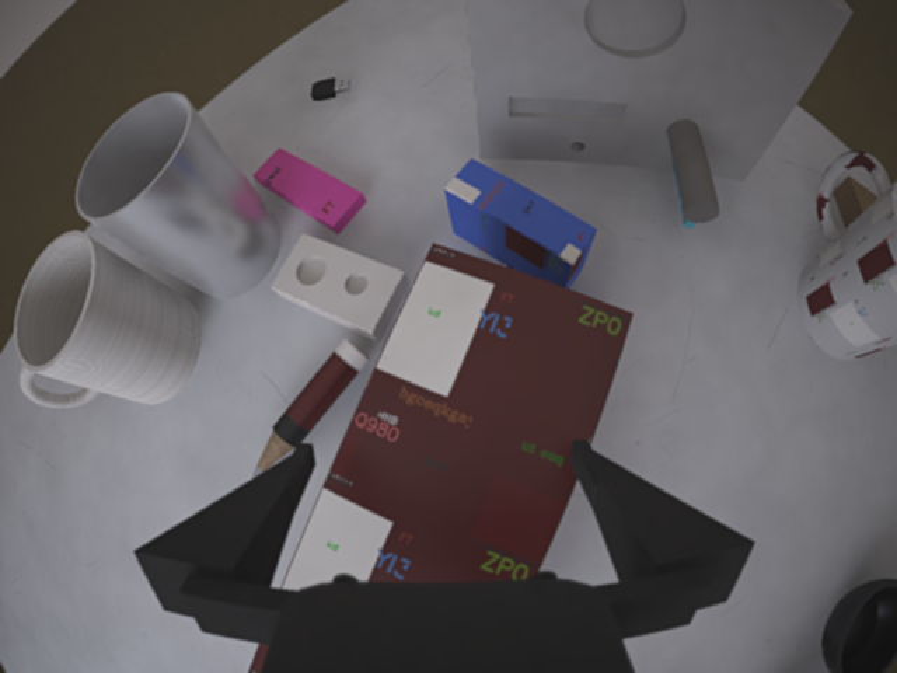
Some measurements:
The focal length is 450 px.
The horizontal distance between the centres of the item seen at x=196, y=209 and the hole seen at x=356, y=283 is 10.7 centimetres.
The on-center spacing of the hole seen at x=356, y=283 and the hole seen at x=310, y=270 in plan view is 3.1 centimetres.
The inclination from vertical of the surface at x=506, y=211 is 90 degrees.
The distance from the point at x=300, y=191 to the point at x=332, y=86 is 10.7 centimetres.
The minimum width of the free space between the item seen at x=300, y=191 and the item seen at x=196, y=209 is 1.2 centimetres.
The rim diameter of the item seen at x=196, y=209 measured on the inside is 7.7 centimetres.
